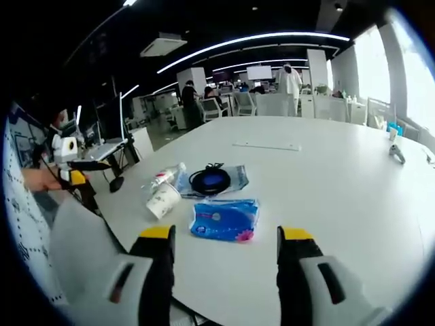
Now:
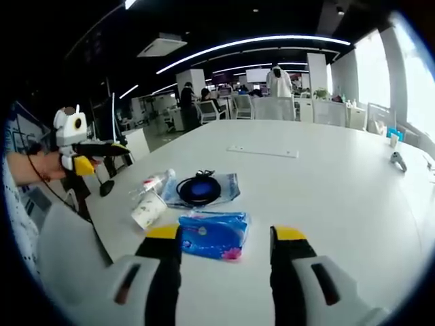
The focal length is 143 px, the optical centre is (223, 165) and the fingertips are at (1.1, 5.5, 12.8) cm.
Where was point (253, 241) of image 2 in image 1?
[264, 223]
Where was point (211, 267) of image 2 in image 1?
[224, 248]
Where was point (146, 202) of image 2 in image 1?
[161, 192]
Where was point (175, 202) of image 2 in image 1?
[188, 193]
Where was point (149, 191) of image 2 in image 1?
[163, 183]
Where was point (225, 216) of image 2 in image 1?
[236, 203]
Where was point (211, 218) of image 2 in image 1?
[224, 205]
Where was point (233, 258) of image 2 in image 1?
[246, 239]
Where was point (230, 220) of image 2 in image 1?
[241, 206]
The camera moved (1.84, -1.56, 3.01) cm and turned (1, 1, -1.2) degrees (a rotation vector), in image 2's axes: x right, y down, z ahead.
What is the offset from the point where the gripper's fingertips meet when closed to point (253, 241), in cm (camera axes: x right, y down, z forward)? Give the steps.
Same point in image 1: (264, 223)
Lens distortion: too large to triangulate
Depth by eye ≈ 23.4 cm
Right of the camera ≈ 5.5 cm
Down from the camera ≈ 14.1 cm
From the fingertips = (right, down, depth) - fingertips = (5.5, 14.1, 23.4) - (1.1, 5.5, 12.8) = (4.4, 8.6, 10.6) cm
Between the fingers? no
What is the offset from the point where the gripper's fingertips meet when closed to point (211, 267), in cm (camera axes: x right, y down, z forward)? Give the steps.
Same point in image 1: (224, 248)
Lens distortion: too large to triangulate
Depth by eye ≈ 19.7 cm
Right of the camera ≈ -2.1 cm
Down from the camera ≈ 17.4 cm
From the fingertips = (right, down, depth) - fingertips = (-2.1, 17.4, 19.7) - (1.1, 5.5, 12.8) = (-3.2, 11.9, 6.9) cm
Between the fingers? no
